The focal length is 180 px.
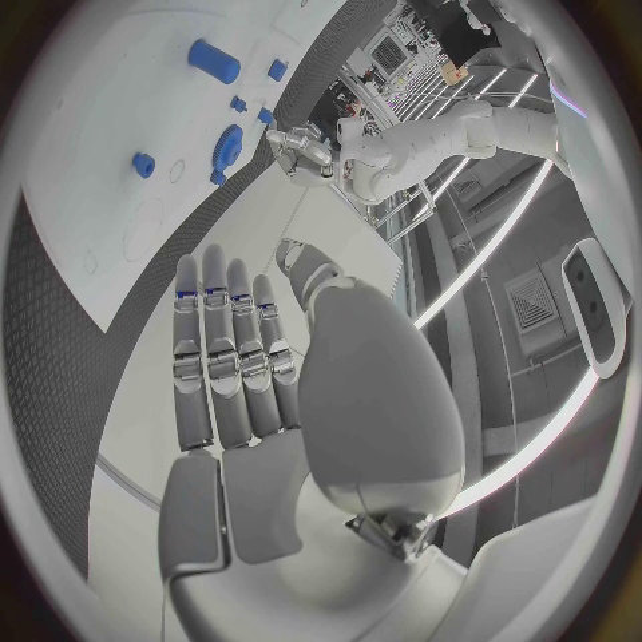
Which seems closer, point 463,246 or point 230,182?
point 230,182

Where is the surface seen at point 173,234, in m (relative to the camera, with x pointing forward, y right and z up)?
(0.224, -0.228, 0.111)

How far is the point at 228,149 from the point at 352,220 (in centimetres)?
124.8

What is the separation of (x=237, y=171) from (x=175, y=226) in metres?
0.202

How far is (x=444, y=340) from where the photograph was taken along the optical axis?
2356 millimetres

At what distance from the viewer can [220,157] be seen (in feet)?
0.638

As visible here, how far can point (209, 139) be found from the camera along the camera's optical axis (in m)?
0.160

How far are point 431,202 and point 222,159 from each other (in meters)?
1.641

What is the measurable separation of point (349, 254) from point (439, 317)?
204.7 cm

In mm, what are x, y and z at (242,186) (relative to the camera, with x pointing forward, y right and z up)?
(446, -213, 313)

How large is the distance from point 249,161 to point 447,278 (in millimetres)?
3117

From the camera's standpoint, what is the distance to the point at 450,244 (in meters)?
2.599

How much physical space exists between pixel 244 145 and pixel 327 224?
1116 millimetres

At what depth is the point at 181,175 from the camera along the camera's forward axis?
0.503 feet

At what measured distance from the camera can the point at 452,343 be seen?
2.260 meters

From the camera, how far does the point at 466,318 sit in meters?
2.132

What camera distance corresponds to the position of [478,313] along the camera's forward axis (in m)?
2.092

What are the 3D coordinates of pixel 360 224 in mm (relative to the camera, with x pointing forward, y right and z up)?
(1313, 344, 608)

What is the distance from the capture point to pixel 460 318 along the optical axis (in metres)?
2.219
